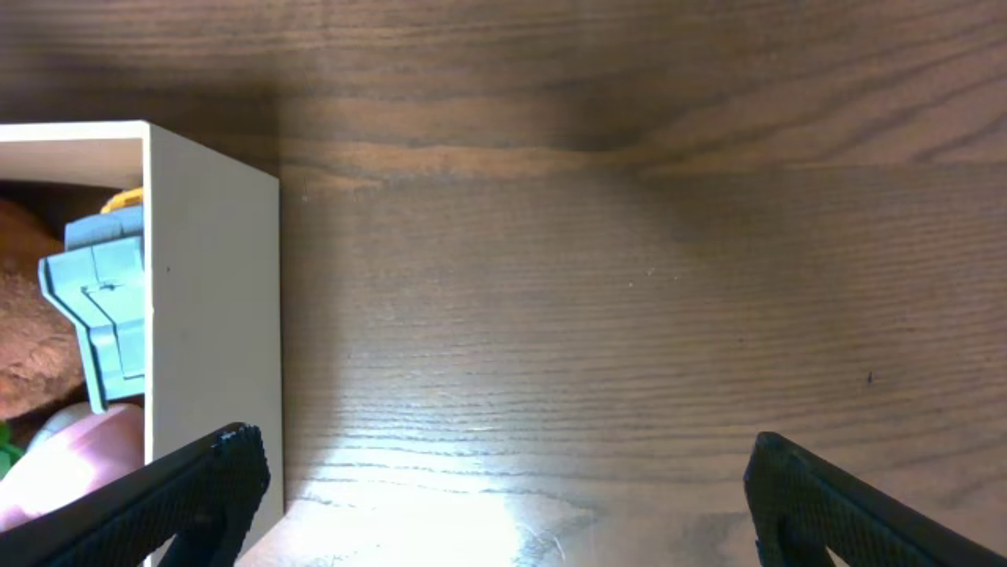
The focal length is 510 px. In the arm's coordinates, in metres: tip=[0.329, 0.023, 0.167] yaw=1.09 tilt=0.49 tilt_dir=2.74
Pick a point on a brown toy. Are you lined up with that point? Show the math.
Brown toy: pixel (40, 355)
Spot straight below the gripper: (513, 366)
Gap right in the picture ≈ -0.200 m
Gap up in the picture ≈ 0.009 m
Picture right, in the arm's axes = (cos(yaw), sin(yaw)) = (cos(1.09), sin(1.09)) = (0.462, 0.887)
Picture up, in the arm's axes = (-sin(yaw), cos(yaw)) = (-0.887, 0.462)
Move = gap right · picture right + gap up · picture up = -0.200 · (0.462, 0.887) + 0.009 · (-0.887, 0.462) = (-0.100, -0.173) m
Goal = tip + move = (0.329, 0.023) + (-0.100, -0.173) = (0.229, -0.150) m
Distance to move = √((-0.100)² + (-0.173)²) = 0.200 m
Lined up (within 0.02 m)? 0.200 ≥ 0.02, so no
